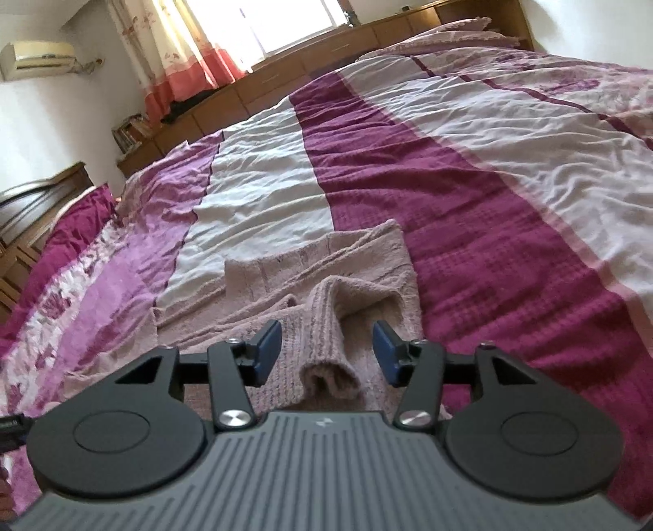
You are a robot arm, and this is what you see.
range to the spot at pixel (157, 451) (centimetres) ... 4
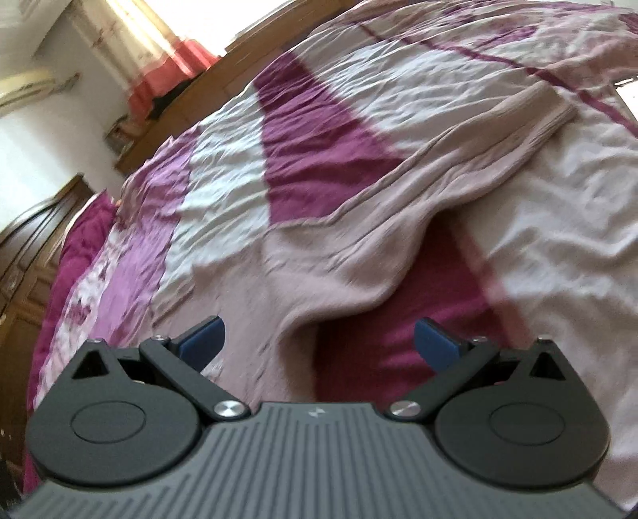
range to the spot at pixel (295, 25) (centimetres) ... 182
